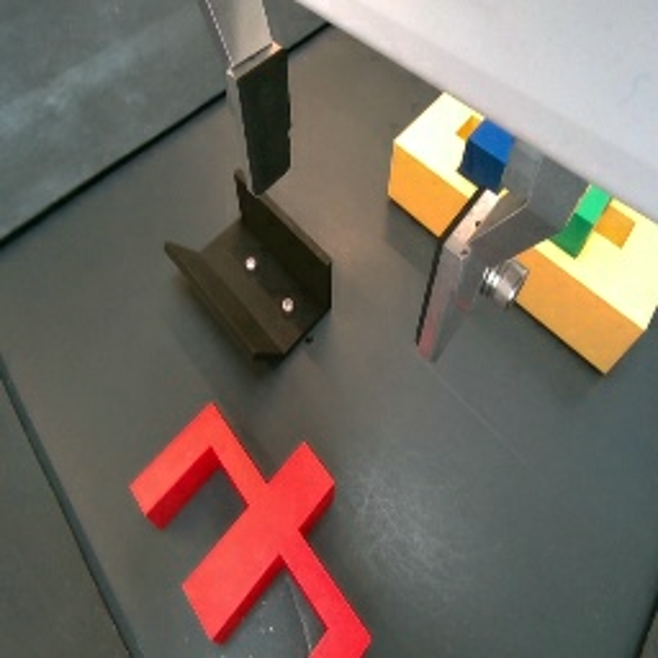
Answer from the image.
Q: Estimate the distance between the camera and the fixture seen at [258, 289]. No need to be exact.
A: 36 cm
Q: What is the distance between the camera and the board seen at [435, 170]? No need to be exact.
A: 36 cm
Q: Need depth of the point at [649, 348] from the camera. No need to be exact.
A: 34 cm
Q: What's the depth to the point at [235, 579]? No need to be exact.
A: 24 cm
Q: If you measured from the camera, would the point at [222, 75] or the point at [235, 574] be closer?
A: The point at [235, 574]
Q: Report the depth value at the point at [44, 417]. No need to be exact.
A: 32 cm
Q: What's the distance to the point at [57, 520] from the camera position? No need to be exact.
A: 27 cm
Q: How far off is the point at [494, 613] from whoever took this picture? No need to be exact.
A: 26 cm
